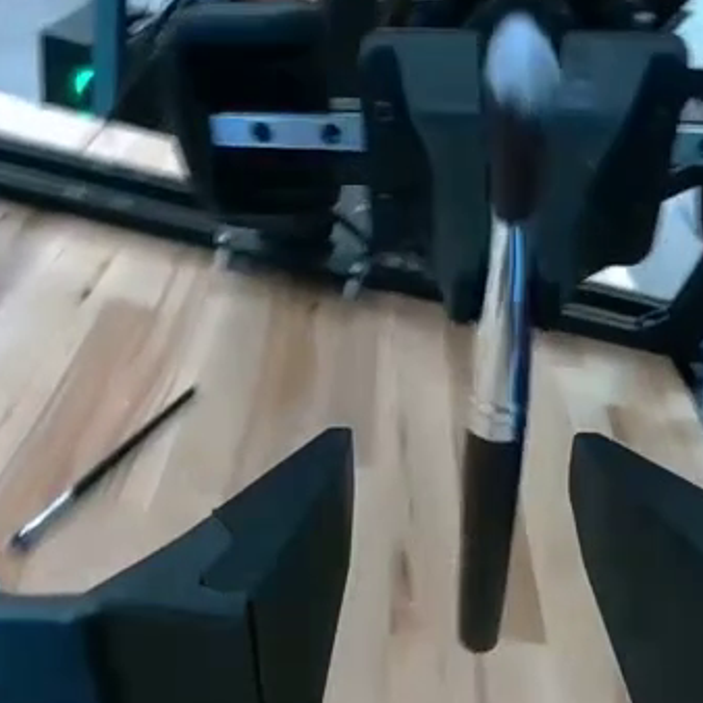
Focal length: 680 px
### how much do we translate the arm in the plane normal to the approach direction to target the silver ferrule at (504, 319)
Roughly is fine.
0.01 m right and 0.02 m up

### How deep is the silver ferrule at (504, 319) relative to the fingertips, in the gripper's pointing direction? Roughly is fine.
0.02 m

